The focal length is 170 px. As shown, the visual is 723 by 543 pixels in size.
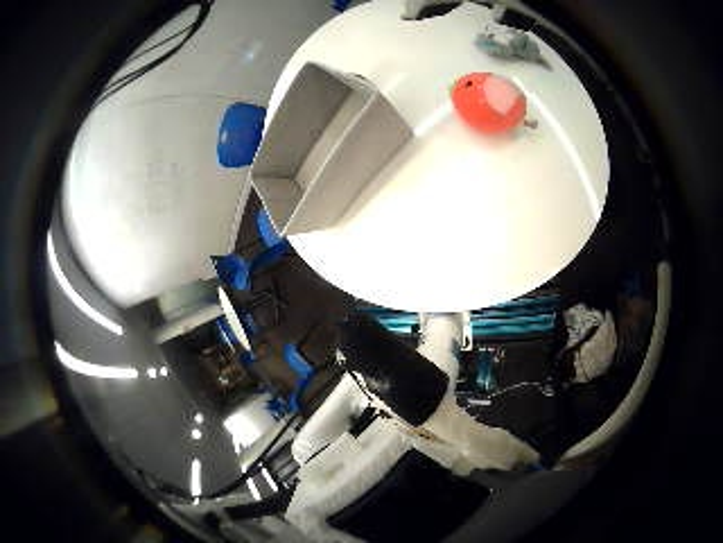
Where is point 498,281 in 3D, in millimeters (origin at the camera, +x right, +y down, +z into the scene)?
(271, 27, 271)

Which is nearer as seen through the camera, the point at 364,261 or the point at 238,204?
the point at 364,261

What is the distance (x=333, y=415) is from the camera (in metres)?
0.18

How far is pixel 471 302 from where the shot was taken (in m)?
0.31

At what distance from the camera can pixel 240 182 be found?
205.8cm

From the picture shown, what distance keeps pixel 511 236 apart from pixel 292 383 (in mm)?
4890

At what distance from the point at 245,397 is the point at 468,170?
29.658ft

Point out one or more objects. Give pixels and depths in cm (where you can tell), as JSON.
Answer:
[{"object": "white rectangular container", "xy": [321, 154], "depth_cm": 41.0}, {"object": "red round toy", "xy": [486, 100]}, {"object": "blue chair", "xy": [238, 136], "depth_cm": 69.4}, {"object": "small grey toy", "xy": [502, 41]}, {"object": "white round table", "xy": [407, 238], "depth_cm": 36.0}]

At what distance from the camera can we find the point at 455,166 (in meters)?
0.26

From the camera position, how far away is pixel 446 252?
0.32 metres

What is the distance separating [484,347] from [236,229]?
383.4 centimetres

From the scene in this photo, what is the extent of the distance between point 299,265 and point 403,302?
184.8 centimetres

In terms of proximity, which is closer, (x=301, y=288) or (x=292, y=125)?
(x=292, y=125)

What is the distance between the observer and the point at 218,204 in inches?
81.59

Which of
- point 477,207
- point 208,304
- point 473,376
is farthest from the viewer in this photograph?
point 208,304

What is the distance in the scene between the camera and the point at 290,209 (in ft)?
1.34

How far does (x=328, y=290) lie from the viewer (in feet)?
6.09

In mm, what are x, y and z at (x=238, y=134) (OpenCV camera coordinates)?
(-710, -787, 687)
